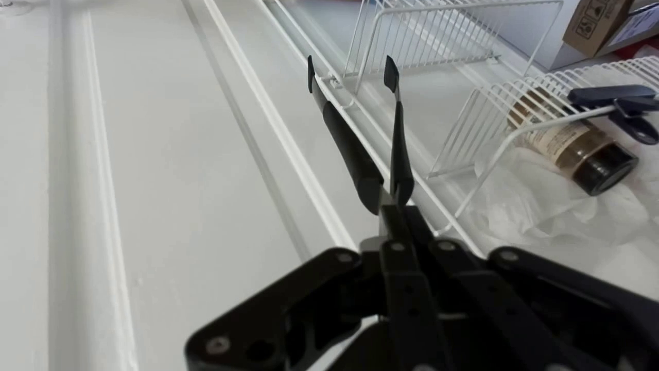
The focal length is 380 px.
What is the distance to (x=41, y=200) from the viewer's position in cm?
31.7

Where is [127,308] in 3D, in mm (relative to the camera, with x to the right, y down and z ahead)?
(-145, 86, 268)

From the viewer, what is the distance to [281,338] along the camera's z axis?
8.9 cm

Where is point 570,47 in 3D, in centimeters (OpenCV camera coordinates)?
(71.3, -42.1, 113.2)

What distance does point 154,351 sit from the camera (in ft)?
0.83

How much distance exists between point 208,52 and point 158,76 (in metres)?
0.08

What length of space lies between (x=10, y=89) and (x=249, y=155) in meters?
0.26

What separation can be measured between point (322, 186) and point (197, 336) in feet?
0.93

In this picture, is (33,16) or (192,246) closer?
(192,246)

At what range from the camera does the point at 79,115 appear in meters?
0.39

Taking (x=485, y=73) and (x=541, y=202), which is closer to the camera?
(x=541, y=202)

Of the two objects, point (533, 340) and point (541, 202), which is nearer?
point (533, 340)

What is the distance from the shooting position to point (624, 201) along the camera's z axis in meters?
0.32

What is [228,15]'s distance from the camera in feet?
1.90

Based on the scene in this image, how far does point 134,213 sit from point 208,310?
114 mm

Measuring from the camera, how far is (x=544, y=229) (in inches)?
12.93

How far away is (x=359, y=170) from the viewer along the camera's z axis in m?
0.20
